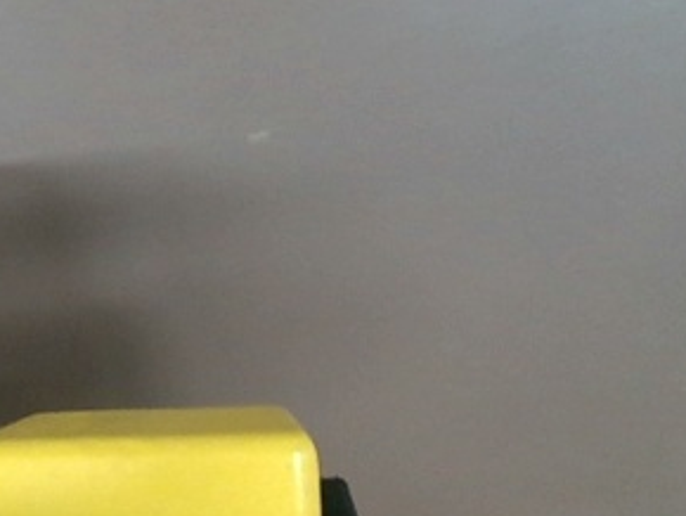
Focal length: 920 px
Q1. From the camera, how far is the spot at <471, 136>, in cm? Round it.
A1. Depth: 47cm.

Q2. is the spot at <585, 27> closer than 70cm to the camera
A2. Yes

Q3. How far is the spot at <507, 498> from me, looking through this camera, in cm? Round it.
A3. About 51cm.

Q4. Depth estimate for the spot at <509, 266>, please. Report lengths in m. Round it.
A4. Close to 0.48m.

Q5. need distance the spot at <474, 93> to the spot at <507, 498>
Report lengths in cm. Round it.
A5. Around 21cm, point to point.

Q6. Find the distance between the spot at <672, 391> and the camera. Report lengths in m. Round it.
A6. Maybe 0.50m.

